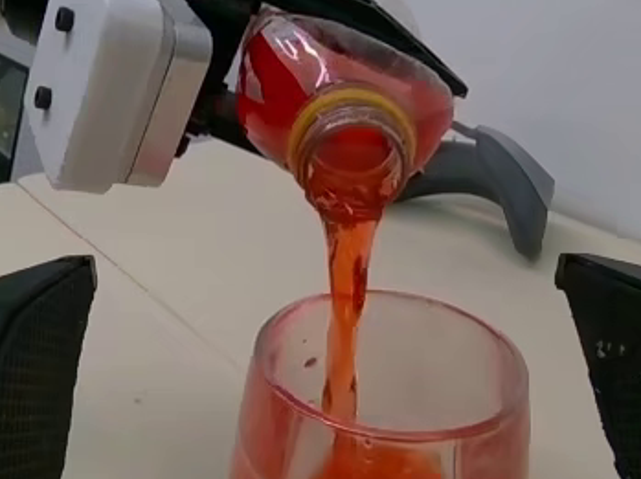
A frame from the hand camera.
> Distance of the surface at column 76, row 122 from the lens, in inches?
6 inches.
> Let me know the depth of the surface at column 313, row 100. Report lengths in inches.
7 inches.
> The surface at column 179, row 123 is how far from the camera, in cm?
17 centimetres.
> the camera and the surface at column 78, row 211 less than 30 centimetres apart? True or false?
False.
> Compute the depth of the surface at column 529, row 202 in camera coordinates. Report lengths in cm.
61 centimetres.
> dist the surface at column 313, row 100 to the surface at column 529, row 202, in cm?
48 centimetres.
